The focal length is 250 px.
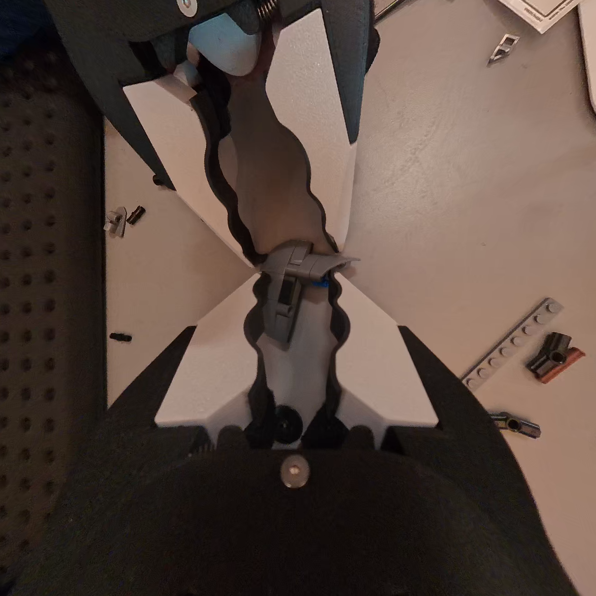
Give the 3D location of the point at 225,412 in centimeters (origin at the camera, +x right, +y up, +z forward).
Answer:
(-1.9, -3.0, 6.5)

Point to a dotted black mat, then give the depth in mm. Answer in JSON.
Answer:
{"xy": [48, 258], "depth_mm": 190}

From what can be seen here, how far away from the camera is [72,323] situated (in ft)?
0.609

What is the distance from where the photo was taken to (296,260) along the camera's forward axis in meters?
0.152

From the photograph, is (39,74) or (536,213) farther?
(39,74)

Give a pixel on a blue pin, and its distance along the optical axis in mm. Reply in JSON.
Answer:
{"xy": [321, 283], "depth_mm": 151}

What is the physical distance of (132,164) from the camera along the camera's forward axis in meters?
0.203

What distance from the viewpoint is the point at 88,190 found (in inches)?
7.80

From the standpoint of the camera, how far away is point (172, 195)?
0.193m

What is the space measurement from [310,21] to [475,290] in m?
0.143

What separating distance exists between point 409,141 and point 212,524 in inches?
7.70

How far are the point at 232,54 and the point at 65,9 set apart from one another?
2.08 inches

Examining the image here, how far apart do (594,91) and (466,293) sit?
0.402 ft

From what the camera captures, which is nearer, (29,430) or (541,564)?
(541,564)

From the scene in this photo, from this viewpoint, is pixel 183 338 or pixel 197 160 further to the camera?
pixel 197 160

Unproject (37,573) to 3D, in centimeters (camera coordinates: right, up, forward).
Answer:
(-4.2, -4.4, 4.0)

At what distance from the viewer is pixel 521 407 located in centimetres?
13.5

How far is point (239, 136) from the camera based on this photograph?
0.598 feet

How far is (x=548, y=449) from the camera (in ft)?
0.429
